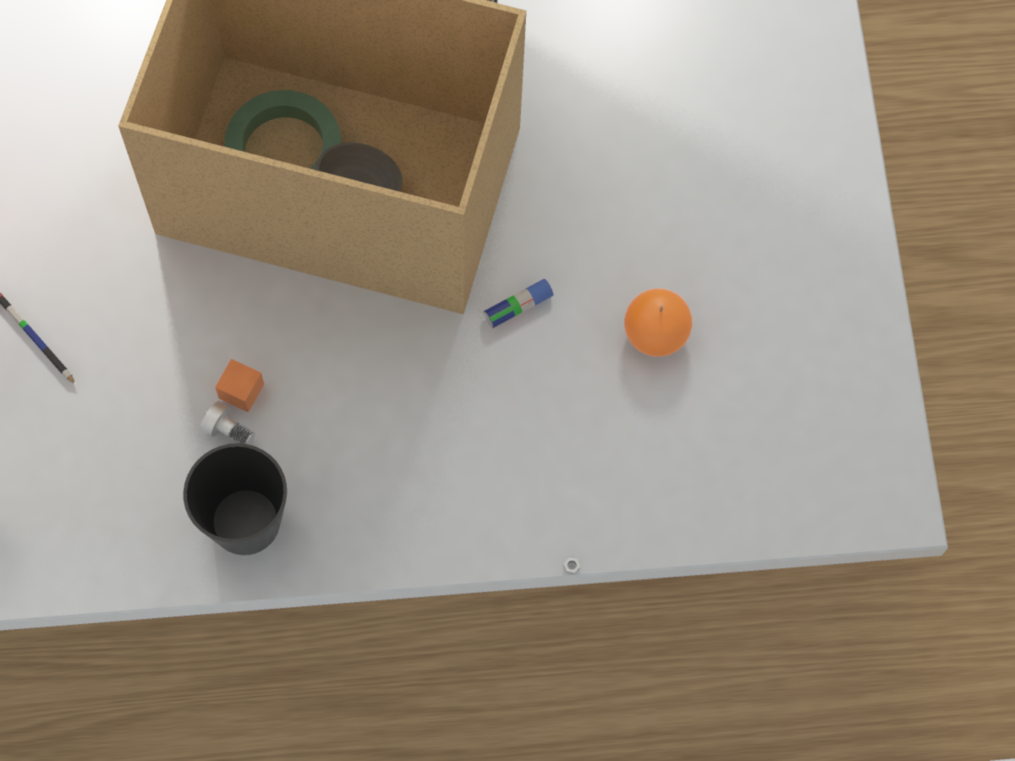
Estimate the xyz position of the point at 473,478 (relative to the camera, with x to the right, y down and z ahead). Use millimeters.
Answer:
(-31, 88, 1847)

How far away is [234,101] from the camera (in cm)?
196.9

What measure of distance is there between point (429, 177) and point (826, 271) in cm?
38.4

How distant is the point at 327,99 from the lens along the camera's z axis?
197.2 centimetres

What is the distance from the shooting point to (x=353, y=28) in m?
1.863

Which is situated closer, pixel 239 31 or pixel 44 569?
pixel 44 569

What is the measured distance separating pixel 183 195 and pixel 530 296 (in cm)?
32.7

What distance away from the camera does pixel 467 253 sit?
1.797 metres

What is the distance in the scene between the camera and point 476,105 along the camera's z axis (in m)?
1.937

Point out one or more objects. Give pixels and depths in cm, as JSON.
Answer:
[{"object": "cup", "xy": [237, 497], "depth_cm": 183.2}, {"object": "block", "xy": [239, 385], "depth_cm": 184.1}]

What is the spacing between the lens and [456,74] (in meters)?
1.892

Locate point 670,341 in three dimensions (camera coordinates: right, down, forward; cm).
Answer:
(14.6, -3.5, 184.8)

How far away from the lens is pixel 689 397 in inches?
73.93

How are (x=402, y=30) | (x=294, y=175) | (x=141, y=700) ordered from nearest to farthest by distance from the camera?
(x=294, y=175), (x=402, y=30), (x=141, y=700)

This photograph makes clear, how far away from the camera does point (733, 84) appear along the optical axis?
6.529 ft

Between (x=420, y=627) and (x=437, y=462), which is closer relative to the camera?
(x=437, y=462)

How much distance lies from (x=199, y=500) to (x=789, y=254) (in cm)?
59.6

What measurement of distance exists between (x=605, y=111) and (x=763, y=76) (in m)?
0.159
